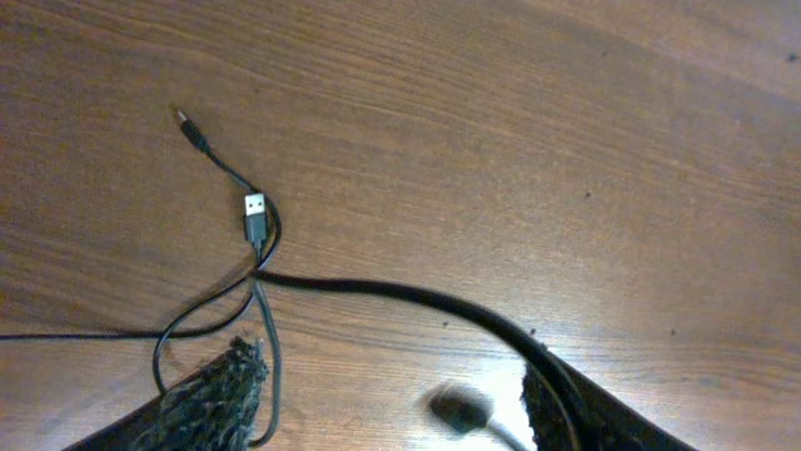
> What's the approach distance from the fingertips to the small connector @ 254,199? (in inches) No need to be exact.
About 7 in
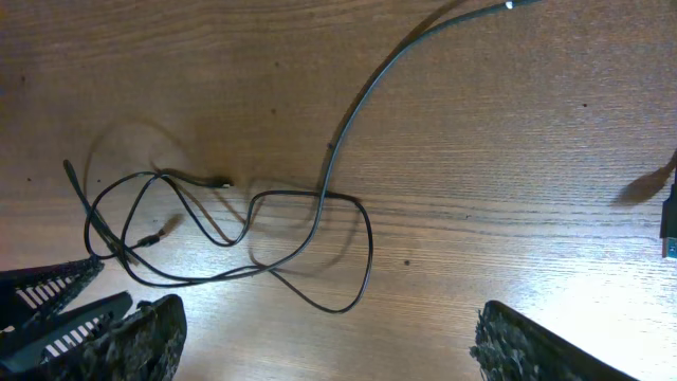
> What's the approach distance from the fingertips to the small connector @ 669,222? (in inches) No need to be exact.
About 5 in
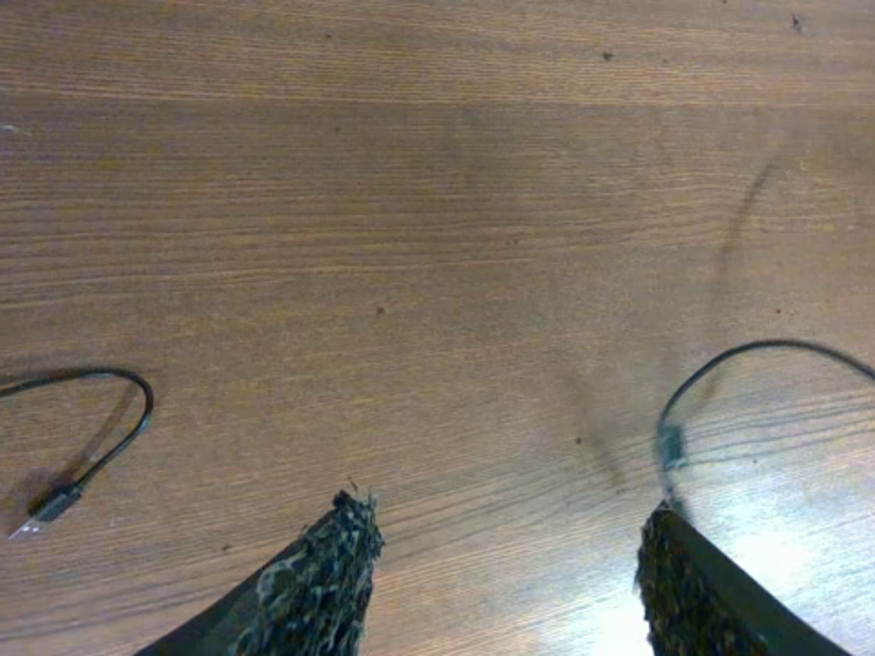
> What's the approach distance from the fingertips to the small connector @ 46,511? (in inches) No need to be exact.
About 6 in
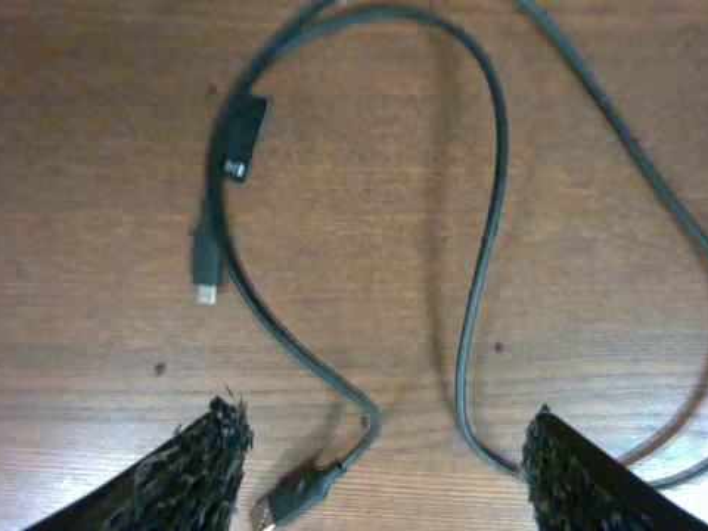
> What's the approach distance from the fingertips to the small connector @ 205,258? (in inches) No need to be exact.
About 4 in
